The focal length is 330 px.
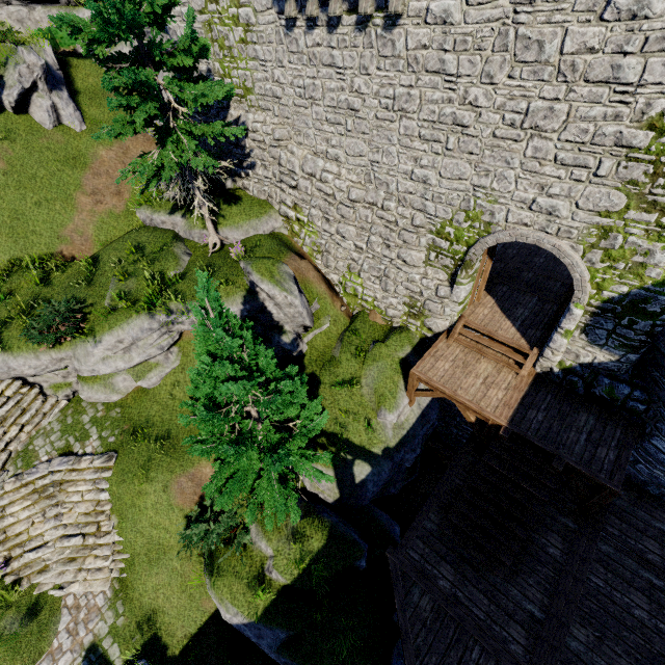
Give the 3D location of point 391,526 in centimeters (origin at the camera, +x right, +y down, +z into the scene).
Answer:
(212, 699, 1200)

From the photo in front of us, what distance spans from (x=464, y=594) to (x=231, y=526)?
701 centimetres

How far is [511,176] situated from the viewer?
829 centimetres

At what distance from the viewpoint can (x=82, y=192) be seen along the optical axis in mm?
15562

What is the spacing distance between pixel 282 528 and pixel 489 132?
40.7 feet

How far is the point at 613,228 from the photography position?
7.52m

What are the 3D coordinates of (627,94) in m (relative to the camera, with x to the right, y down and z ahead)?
(5.49, -4.45, 6.20)

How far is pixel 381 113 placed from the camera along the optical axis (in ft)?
31.5

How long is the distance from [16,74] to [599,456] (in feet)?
86.1

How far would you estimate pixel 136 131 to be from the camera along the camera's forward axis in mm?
9664

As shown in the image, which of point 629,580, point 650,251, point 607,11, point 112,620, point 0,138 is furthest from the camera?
point 0,138

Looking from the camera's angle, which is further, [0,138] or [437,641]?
[0,138]

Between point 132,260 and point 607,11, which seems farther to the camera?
point 132,260

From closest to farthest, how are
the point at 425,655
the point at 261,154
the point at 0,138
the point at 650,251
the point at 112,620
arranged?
1. the point at 650,251
2. the point at 425,655
3. the point at 112,620
4. the point at 261,154
5. the point at 0,138

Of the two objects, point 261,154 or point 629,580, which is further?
point 261,154

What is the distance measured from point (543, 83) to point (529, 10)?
4.24 feet

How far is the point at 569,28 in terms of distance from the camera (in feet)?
20.4

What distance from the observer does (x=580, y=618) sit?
27.1 feet

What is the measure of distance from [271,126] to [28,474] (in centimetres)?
1484

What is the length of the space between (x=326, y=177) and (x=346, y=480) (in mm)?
10803

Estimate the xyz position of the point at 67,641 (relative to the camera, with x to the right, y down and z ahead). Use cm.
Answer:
(-767, 893, 961)

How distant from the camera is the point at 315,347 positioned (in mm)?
13555

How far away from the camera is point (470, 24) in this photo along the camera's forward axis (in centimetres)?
713
